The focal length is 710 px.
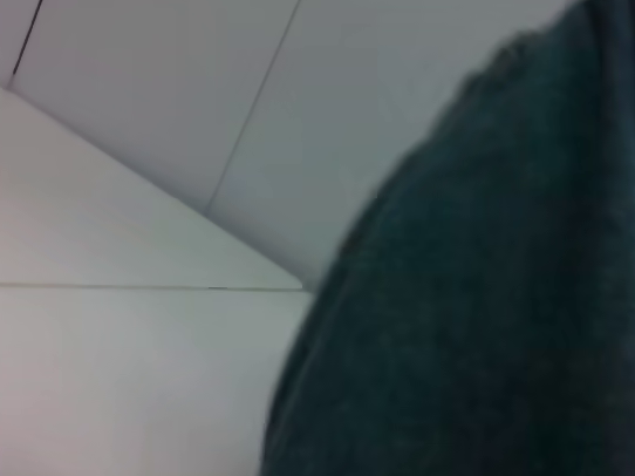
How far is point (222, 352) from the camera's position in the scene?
48.3 centimetres

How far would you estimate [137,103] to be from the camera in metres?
0.909

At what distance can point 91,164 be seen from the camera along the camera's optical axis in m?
0.829

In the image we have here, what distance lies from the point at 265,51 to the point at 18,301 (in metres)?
0.493

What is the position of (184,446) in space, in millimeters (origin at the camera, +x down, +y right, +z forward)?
(104, -66, 351)

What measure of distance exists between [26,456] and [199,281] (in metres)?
0.321

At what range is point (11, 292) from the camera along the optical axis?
0.424 meters

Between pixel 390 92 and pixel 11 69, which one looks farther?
pixel 11 69

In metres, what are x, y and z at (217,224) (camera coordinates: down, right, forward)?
(-0.016, -0.121, 0.855)

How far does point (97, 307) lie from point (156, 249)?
0.180m

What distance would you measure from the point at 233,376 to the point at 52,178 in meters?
0.352

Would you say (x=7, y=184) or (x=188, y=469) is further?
(x=7, y=184)

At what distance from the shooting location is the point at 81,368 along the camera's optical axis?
0.377m

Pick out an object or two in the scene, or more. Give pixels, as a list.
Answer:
- shorts (490,326)

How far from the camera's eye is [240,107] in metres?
0.840

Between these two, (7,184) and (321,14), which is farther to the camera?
(321,14)

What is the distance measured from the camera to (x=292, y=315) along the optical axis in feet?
2.075

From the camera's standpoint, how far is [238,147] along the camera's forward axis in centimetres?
84.2
